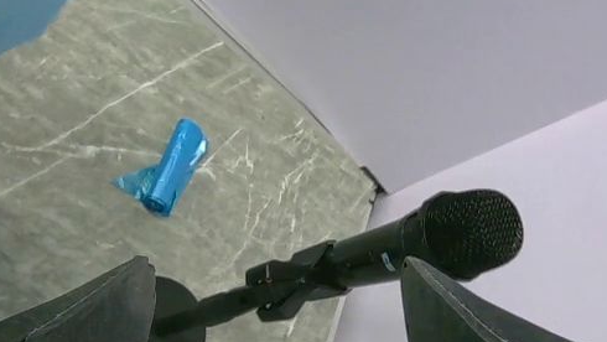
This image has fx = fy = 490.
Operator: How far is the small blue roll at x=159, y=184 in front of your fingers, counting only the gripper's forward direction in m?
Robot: about 0.272 m
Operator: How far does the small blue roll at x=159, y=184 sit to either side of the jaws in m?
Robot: left 0.142 m
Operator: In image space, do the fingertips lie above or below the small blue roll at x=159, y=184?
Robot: below
